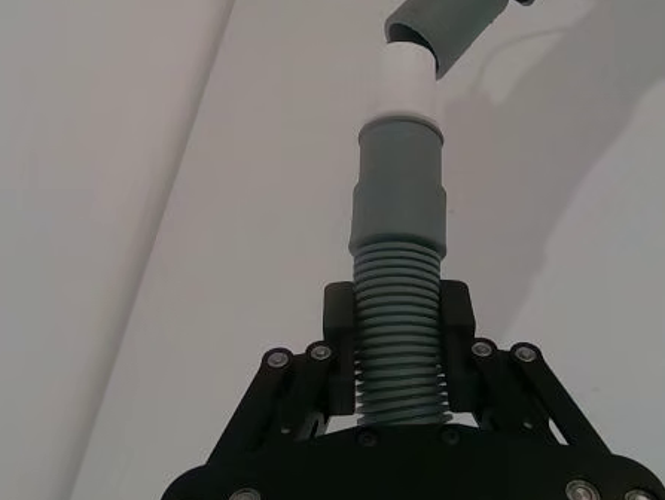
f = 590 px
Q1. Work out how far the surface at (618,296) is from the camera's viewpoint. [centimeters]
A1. 24.9 centimeters

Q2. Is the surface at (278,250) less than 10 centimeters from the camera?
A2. no

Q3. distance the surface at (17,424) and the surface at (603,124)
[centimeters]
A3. 34.8 centimeters

